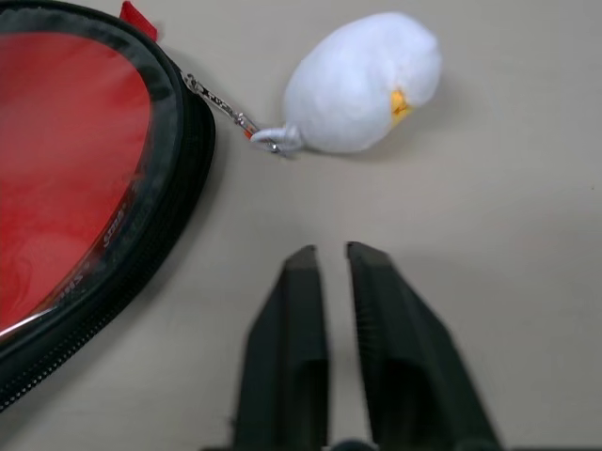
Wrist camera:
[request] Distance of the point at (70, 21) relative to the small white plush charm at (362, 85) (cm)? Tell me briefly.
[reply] Around 15.0 cm, point to point.
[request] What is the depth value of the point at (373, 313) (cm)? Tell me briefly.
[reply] It's roughly 7.0 cm from the lens.
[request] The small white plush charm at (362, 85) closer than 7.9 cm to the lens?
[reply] No.
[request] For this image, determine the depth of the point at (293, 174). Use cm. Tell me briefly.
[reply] About 15.9 cm from the camera.
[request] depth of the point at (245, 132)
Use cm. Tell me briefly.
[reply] 16.9 cm from the camera.
